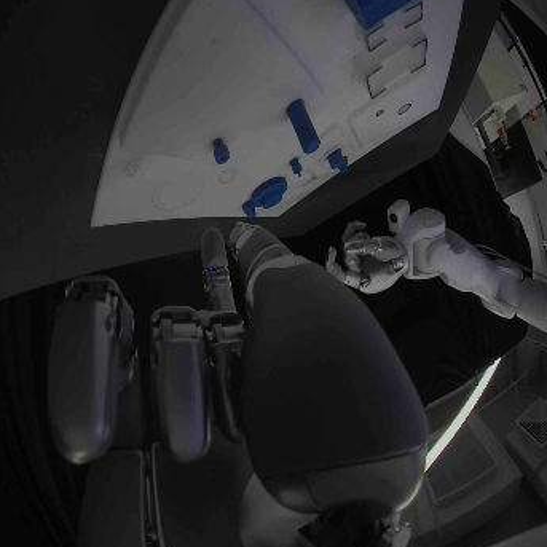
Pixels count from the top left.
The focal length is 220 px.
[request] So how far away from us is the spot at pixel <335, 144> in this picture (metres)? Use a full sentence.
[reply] In this image, the depth of the spot at pixel <335, 144> is roughly 0.281 metres.
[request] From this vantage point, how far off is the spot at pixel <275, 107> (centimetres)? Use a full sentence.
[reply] The spot at pixel <275, 107> lies at roughly 16.2 centimetres from the camera.
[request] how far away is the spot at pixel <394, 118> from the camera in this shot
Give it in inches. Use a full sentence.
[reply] The spot at pixel <394, 118> is at a depth of 10.6 inches.
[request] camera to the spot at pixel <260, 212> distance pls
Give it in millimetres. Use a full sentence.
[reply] Looking through the camera, the spot at pixel <260, 212> is about 427 millimetres away.
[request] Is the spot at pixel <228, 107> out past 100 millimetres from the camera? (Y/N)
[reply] Y
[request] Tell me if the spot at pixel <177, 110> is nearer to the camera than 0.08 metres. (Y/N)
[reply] N
